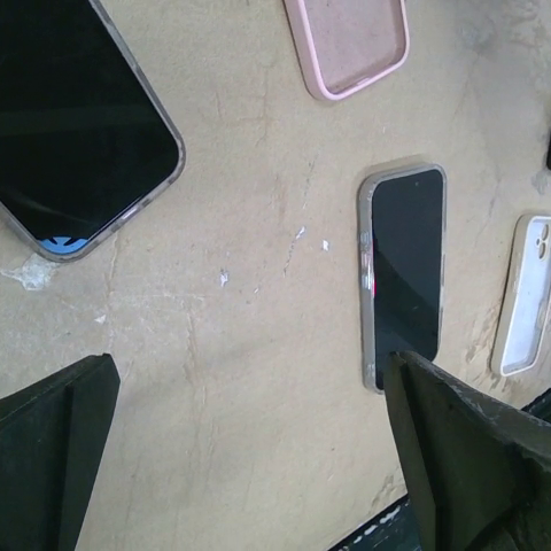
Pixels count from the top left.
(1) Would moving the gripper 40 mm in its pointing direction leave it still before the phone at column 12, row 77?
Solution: yes
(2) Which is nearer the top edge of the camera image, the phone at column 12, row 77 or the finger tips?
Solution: the phone at column 12, row 77
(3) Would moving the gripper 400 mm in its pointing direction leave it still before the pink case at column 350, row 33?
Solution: no
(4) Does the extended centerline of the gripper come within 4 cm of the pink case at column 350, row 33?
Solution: no
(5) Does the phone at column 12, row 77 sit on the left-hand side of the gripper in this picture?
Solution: yes
